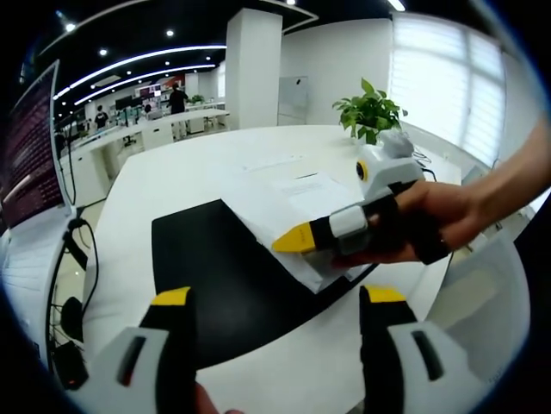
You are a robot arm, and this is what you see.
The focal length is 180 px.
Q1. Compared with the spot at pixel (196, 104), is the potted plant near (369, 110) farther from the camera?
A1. no

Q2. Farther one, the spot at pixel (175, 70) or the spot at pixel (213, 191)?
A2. spot at pixel (175, 70)

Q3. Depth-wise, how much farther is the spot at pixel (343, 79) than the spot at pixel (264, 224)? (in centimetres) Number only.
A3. 183

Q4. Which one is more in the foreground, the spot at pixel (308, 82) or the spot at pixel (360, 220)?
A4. spot at pixel (360, 220)

